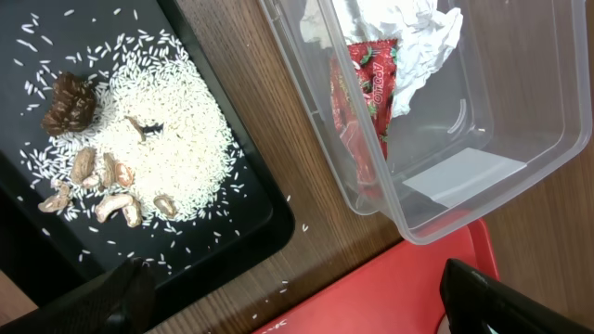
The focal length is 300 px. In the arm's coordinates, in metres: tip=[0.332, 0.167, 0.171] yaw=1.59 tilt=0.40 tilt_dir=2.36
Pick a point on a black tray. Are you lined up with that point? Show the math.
Black tray: at (40, 263)
Going straight down, the gripper lands at: (237, 170)
Gap right in the picture ≈ -0.151 m
Gap up in the picture ≈ -0.063 m
Picture right, in the arm's axes = (cos(yaw), sin(yaw)) = (cos(1.59), sin(1.59)) = (-0.019, 1.000)
Picture up, in the arm's axes = (-sin(yaw), cos(yaw)) = (-1.000, -0.019)
Move = gap right × picture right + gap up × picture up = -0.151 × (-0.019, 1.000) + (-0.063) × (-1.000, -0.019) = (0.066, -0.150) m
New position = tip + move = (0.332, 0.167) + (0.066, -0.150) = (0.398, 0.017) m
Length of the move = √(0.066² + (-0.150)²) = 0.164 m
Lined up (within 0.02 m)? 0.164 ≥ 0.02, so no
